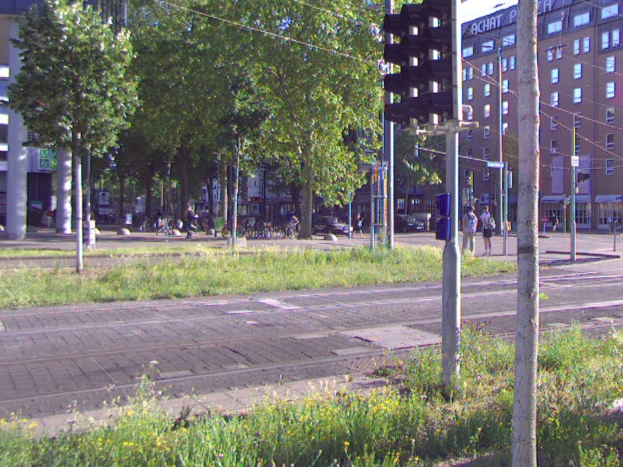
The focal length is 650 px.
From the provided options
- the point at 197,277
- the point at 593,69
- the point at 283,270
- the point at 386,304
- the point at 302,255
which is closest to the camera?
the point at 386,304

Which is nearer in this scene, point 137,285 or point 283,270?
point 137,285

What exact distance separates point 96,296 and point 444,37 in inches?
346

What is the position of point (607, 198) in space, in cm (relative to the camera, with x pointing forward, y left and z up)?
(7001, -3308, 371)

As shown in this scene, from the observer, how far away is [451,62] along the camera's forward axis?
206 inches

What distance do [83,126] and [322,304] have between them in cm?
704

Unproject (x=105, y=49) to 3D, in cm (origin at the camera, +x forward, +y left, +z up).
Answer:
(1446, 447, 386)

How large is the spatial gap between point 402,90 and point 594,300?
754cm

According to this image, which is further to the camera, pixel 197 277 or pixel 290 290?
pixel 197 277

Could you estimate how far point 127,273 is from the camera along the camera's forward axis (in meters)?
14.2

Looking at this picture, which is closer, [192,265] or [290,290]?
[290,290]

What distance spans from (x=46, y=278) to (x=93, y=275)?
123 cm

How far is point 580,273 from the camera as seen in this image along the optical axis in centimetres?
1625

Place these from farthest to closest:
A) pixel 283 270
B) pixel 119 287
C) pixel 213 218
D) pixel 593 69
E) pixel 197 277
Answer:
pixel 593 69 → pixel 213 218 → pixel 283 270 → pixel 197 277 → pixel 119 287

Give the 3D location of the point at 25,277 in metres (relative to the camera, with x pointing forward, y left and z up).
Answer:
(13.38, 5.58, -0.80)

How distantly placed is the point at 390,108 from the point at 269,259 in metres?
12.8

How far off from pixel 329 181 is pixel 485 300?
29.7 meters

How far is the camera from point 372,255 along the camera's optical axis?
65.3 feet

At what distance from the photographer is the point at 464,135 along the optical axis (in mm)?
74346

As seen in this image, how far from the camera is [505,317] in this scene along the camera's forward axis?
31.6ft

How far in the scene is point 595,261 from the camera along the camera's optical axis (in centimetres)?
1983

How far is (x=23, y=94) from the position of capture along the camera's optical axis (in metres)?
15.2

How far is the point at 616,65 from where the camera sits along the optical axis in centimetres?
6838
